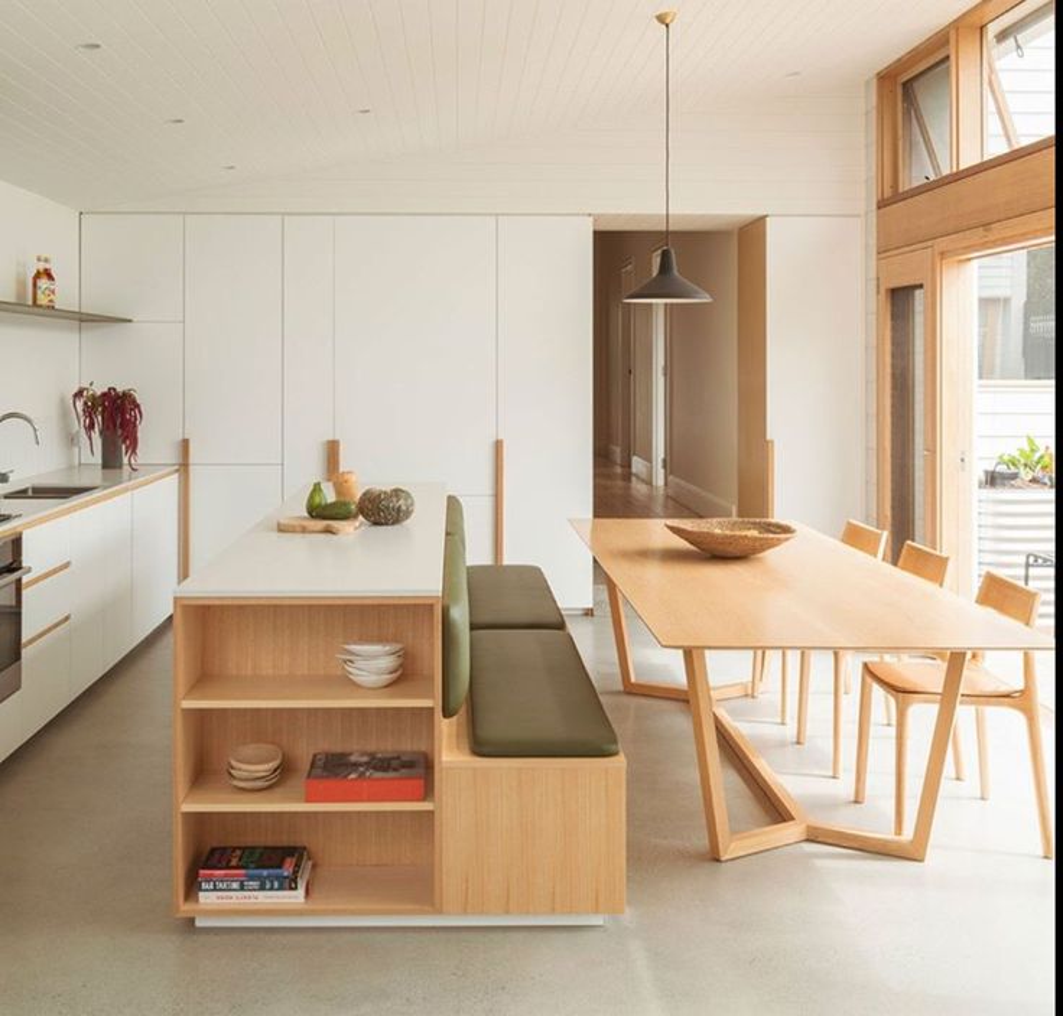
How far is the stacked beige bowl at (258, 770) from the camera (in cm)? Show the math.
Edge pixels: (226, 767), (284, 767)
Real size: about 14.6 cm
Apparent size = 284 - 226 = 58 px
Focal length: about 1190 px
Distance = focal length * real size / apparent size = 1190 * 14.6 / 58 = 299.6 cm
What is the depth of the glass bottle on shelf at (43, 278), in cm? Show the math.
Edge pixels: (43, 255), (43, 308)
Real size: about 26.1 cm
Apparent size = 308 - 255 = 53 px
Distance = focal length * real size / apparent size = 1190 * 26.1 / 53 = 586.0 cm
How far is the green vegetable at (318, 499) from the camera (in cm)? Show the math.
Edge pixels: (321, 482), (309, 517)
Real size: about 12.6 cm
Apparent size = sqrt((321 - 309)^2 + (517 - 482)^2) = 37 px
Distance = focal length * real size / apparent size = 1190 * 12.6 / 37 = 405.2 cm
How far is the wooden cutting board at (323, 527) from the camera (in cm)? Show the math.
Edge pixels: (276, 524), (359, 526)
Real size: about 27.2 cm
Apparent size = sqrt((359 - 276)^2 + (526 - 524)^2) = 83 px
Distance = focal length * real size / apparent size = 1190 * 27.2 / 83 = 390.0 cm
